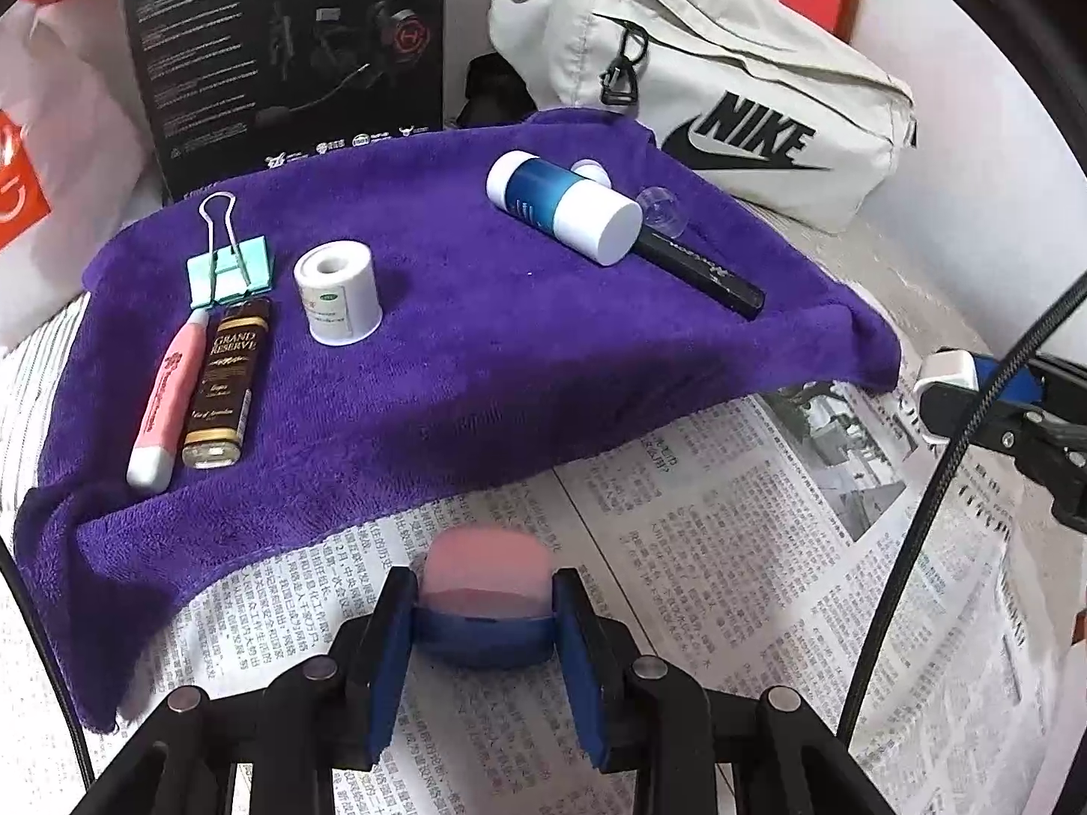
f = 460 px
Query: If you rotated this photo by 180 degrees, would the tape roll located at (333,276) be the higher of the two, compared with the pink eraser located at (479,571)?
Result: no
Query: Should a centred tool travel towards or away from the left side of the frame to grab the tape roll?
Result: towards
